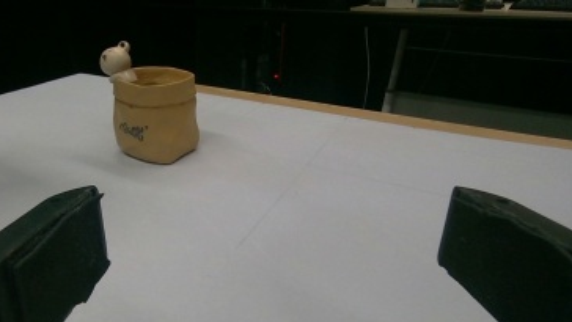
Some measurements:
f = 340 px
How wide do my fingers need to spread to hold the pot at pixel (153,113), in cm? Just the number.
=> 7.8
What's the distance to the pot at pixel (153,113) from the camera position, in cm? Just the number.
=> 30.4
